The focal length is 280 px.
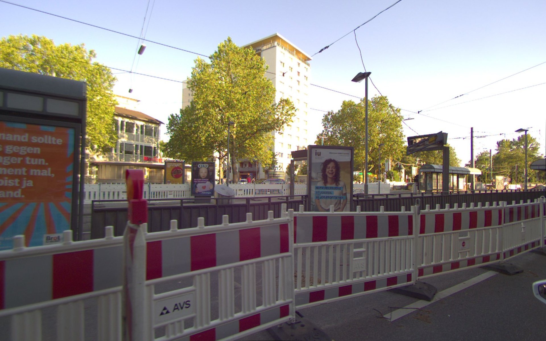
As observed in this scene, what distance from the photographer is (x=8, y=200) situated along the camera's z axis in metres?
3.85

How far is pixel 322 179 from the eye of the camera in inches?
308

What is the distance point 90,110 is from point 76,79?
109 ft

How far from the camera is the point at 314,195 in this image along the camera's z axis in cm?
783

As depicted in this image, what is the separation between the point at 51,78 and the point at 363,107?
297 inches

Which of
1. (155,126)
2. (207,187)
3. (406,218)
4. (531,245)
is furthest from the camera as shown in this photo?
(155,126)

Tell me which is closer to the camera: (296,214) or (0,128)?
(0,128)

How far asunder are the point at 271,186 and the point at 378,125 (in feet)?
124

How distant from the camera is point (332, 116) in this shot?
5694cm

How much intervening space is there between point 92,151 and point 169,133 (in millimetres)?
10924

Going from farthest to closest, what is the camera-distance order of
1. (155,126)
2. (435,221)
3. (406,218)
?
(155,126)
(435,221)
(406,218)

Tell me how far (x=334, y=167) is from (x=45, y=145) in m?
6.31

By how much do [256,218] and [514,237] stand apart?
5015 millimetres

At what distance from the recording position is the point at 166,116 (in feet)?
139

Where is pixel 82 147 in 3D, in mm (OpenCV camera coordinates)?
(-3065, -389, 4445)

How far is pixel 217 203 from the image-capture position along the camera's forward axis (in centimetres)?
567

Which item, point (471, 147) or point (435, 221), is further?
point (471, 147)

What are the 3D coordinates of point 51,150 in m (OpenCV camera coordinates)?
(-3.30, -0.31, 4.12)

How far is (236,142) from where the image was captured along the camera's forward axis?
3816 centimetres

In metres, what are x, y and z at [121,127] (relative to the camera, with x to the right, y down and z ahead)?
(-26.73, -7.52, 48.68)

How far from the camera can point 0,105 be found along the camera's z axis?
3.85 m

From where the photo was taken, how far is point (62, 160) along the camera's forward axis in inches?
165

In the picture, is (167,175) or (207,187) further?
(167,175)
